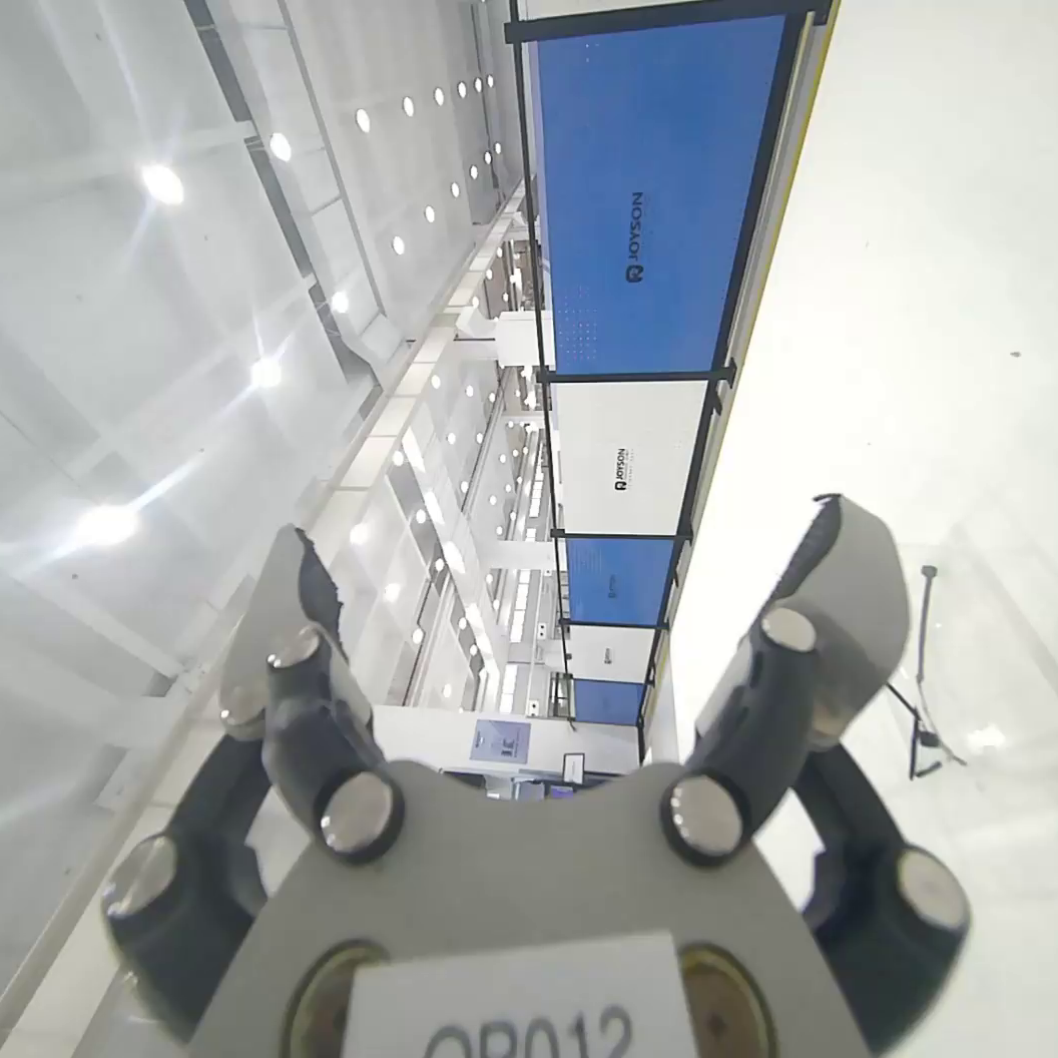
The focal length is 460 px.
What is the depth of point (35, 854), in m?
2.430
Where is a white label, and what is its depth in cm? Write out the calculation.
Pixel: (609, 997)
Endpoints: (352, 995), (683, 995)
Size in pixels = 683 - 352 = 331 px
True size ≈ 3.2 cm
Depth = focal length × true size / size in pixels = 460 × 3.2 / 331 = 4.4 cm
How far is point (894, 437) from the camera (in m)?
0.235
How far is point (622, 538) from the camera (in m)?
3.566
